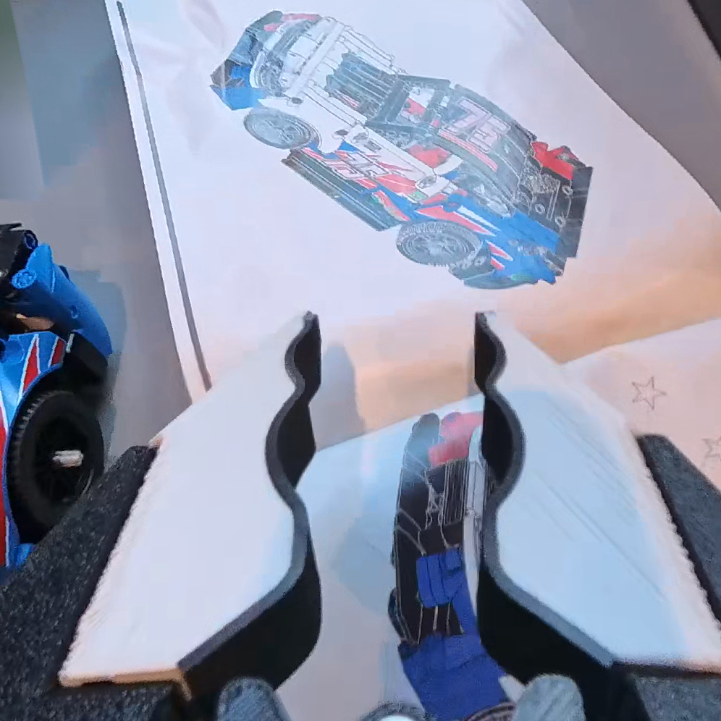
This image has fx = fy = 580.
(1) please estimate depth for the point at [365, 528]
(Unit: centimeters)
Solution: 16.3 cm
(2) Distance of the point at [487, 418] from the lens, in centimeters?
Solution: 10.5 cm
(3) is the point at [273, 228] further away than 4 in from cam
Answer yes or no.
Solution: yes
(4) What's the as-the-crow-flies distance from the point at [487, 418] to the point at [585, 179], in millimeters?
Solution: 148 mm
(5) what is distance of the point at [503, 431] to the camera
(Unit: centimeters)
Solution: 10.0 cm
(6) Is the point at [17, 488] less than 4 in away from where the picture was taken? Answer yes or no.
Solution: no
